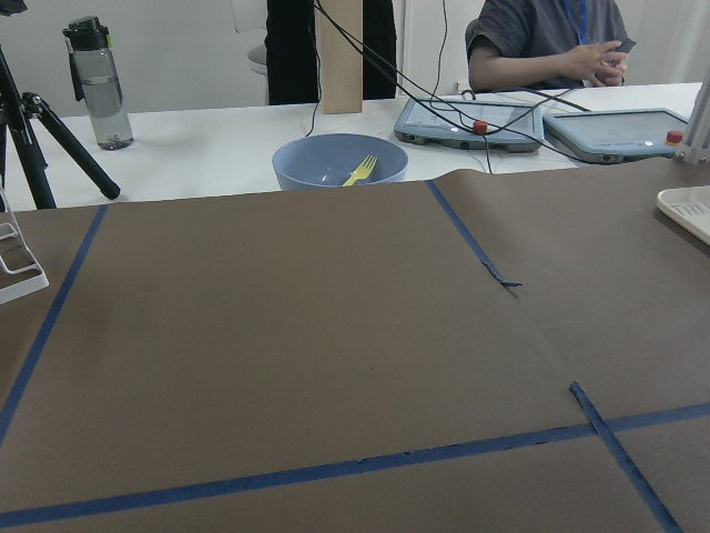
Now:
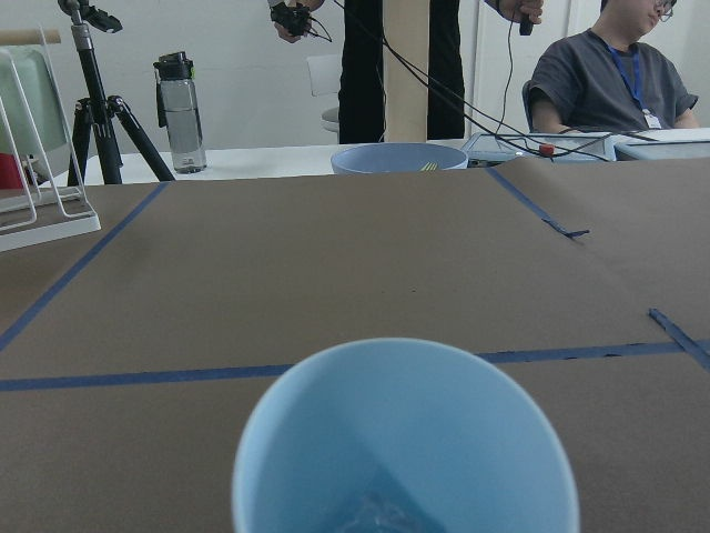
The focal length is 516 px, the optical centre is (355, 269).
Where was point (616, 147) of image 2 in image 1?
[545, 120]
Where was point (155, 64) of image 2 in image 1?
[65, 32]
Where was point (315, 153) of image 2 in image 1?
[248, 121]
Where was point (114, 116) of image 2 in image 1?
[33, 116]
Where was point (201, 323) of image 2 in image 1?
[179, 423]
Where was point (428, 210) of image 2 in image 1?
[376, 248]
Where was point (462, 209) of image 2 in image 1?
[407, 245]
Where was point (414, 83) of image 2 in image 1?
[349, 48]
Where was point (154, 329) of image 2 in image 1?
[135, 433]
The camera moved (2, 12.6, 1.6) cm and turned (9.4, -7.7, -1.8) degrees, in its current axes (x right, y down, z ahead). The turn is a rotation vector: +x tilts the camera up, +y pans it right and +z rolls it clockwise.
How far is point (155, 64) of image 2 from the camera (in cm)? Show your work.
In image 1: (65, 32)
Lens distortion: small
Corrected for the turn = (65, 32) rotated by (-9.4, 7.7, 1.8) degrees = (169, 132)
Shift in y = 132 - 64 = 68 px
Pixels from centre = 132 - 269 = -137 px
Depth = (focal length * move down - pixels from centre * move ahead) / shift = (516 * 12.6 - (-137) * 1.6) / 68 = (6501.6 - (-219.2)) / 68 = 6720.8 / 68 = 98.8 cm
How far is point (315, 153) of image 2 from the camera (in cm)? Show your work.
In image 1: (248, 121)
Lens distortion: small
Corrected for the turn = (248, 121) rotated by (-9.4, 7.7, 1.8) degrees = (324, 209)
Shift in y = 209 - 153 = 56 px
Pixels from centre = 209 - 269 = -60 px
Depth = (focal length * move down - pixels from centre * move ahead) / shift = (516 * 12.6 - (-60) * 1.6) / 56 = (6501.6 - (-96)) / 56 = 6597.6 / 56 = 117.8 cm
